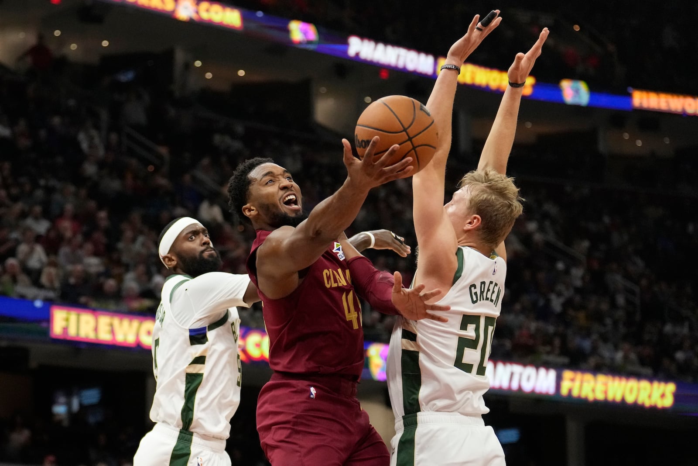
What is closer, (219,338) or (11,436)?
(219,338)

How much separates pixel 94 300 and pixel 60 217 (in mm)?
2383

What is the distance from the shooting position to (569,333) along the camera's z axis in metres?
17.8

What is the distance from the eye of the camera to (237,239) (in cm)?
1539

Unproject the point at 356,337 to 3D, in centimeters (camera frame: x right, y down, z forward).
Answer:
(4, 49, 416)

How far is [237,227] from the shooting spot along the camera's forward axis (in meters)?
16.4

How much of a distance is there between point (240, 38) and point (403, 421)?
59.7 feet

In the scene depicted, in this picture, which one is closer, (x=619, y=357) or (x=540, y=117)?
(x=619, y=357)

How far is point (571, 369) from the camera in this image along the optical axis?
1586 centimetres

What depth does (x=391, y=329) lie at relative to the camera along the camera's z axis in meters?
14.4

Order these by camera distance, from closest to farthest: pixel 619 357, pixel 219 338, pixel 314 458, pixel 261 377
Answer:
1. pixel 314 458
2. pixel 219 338
3. pixel 261 377
4. pixel 619 357

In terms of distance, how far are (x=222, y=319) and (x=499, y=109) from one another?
2114 millimetres

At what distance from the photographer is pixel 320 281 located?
4.11 m

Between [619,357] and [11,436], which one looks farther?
[619,357]

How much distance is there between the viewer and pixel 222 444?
5406 millimetres

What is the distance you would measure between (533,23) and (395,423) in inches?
924

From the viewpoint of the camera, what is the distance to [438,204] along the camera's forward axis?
152 inches

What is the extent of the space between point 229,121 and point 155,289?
8747mm

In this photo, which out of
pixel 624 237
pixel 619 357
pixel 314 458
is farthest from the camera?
pixel 624 237

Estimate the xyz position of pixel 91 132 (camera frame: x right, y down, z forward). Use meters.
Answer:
(-4.82, -1.88, 16.58)

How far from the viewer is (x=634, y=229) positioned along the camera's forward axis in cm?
2450

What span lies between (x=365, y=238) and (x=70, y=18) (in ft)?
54.4

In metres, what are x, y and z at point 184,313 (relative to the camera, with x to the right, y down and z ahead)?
(-1.00, 0.49, 5.39)
